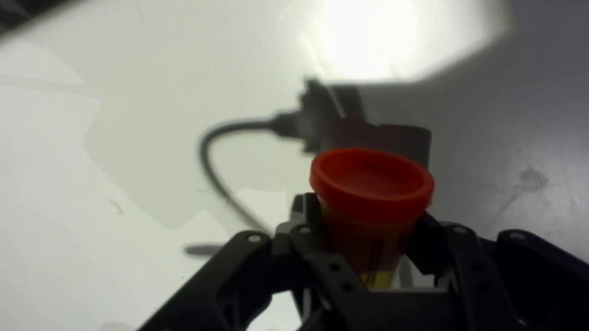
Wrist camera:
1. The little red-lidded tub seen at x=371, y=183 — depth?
0.141 m
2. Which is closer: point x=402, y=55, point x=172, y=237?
Point x=402, y=55
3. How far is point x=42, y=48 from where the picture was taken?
0.211 m
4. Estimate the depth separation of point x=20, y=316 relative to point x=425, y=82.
0.119 m
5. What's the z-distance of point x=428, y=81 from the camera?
0.170 m
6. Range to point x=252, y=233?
0.120 m
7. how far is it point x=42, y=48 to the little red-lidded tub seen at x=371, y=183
0.218 m
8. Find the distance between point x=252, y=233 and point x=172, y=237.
0.131 m
